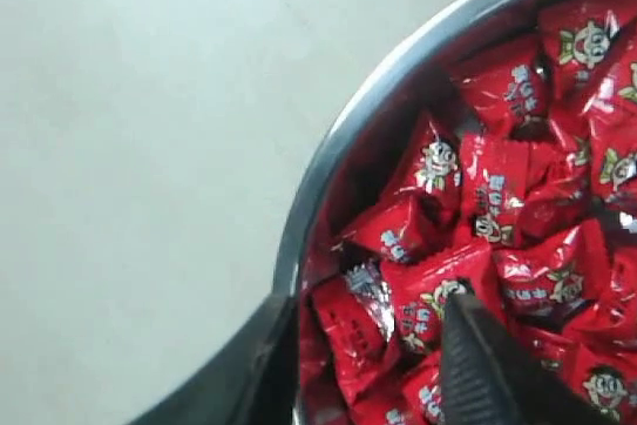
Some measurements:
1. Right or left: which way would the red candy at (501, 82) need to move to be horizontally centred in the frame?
Left.
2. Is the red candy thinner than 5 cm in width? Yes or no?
Yes.
